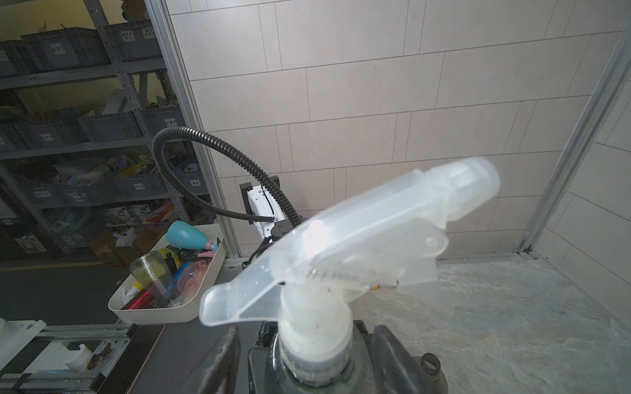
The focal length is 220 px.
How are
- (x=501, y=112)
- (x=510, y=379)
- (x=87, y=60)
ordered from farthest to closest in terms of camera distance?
(x=87, y=60) > (x=501, y=112) > (x=510, y=379)

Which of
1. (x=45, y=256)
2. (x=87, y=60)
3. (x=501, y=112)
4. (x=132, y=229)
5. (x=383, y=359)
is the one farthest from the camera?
(x=45, y=256)

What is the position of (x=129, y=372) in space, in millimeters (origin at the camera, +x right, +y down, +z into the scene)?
(-421, 364, 527)

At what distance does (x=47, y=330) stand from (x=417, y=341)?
1030mm

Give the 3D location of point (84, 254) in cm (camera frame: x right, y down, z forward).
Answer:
(-234.6, 44.7, 233.8)

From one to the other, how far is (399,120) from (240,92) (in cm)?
43.2

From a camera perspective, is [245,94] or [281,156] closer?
[245,94]

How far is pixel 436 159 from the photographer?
0.638 metres

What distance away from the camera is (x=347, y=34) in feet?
1.671

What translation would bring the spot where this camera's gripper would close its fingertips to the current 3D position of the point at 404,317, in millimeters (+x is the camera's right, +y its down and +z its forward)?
(260, 215, 486)

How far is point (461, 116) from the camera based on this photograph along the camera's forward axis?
22.77 inches

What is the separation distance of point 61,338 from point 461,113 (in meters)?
1.244

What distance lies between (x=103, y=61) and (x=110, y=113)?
1.089 ft

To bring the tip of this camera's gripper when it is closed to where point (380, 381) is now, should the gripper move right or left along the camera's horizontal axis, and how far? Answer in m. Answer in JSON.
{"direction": "right", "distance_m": 0.028}

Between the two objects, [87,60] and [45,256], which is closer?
[87,60]

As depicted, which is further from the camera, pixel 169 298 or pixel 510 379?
pixel 169 298

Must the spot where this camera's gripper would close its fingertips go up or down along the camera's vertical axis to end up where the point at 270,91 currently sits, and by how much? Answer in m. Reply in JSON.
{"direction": "up", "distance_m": 0.338}

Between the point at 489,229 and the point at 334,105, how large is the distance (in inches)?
25.56

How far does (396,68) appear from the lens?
21.11 inches

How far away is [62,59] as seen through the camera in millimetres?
1478

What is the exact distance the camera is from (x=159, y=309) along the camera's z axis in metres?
0.589

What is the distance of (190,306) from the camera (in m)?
0.605

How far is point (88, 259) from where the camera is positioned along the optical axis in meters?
2.270

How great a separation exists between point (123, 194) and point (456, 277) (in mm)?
2543

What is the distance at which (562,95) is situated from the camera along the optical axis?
54.0cm

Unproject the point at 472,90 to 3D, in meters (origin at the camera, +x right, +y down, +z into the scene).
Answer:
(0.414, -0.275, 0.548)

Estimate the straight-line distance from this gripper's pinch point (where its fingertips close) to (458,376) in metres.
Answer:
0.565
